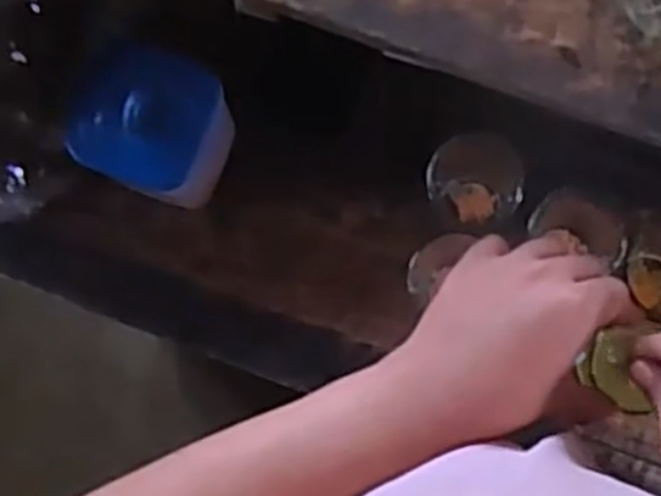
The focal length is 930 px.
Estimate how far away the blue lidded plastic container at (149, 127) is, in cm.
62.5
